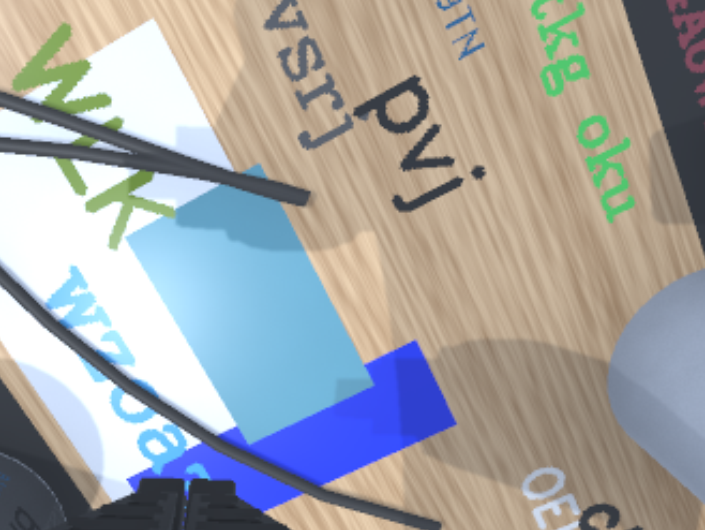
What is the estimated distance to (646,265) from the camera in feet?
0.84

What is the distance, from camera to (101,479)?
0.24 metres

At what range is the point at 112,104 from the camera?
21.5 cm

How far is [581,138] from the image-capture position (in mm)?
242

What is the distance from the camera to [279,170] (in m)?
0.23

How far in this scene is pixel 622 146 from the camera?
0.24m

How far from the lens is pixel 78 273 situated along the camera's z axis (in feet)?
0.74

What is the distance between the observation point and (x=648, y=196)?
25.1 cm

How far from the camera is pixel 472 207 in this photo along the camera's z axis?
0.794 ft
